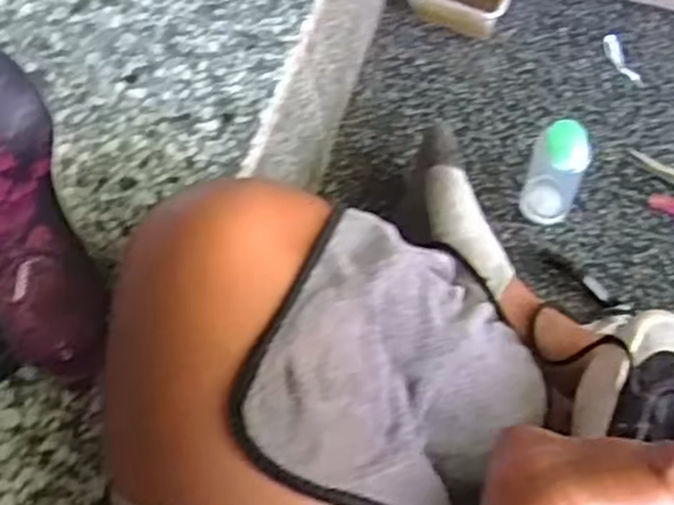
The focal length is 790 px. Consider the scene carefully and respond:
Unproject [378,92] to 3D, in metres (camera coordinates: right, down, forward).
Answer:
(0.041, -0.156, 0.756)

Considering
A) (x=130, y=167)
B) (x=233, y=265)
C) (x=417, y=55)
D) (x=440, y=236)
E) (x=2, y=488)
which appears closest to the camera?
(x=233, y=265)

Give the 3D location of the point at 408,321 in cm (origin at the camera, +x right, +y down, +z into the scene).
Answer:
(4.2, 3.8, 46.3)

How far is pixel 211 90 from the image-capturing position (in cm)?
57.2

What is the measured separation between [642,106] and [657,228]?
12.6 centimetres

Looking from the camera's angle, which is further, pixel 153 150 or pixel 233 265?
pixel 153 150

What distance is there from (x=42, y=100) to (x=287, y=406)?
0.993 feet

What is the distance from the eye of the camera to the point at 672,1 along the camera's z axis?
2.417ft

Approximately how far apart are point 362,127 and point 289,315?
1.180 feet

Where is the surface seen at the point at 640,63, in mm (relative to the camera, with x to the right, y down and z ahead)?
(301, -187, 738)

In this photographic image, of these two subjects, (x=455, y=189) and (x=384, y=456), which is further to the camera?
(x=455, y=189)

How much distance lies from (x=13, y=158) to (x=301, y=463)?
28.8 cm

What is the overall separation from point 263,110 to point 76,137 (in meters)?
0.13

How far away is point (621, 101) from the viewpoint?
72.5 centimetres

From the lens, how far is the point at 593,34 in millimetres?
751

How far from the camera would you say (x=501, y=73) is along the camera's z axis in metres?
0.75

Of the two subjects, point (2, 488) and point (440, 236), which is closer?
point (2, 488)

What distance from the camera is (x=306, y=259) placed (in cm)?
44.0

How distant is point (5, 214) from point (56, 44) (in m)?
0.14

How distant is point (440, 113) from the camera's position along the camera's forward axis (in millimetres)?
741

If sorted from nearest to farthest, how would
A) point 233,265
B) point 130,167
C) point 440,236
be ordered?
point 233,265, point 130,167, point 440,236

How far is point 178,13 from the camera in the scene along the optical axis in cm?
59.6

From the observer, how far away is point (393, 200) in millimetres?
711
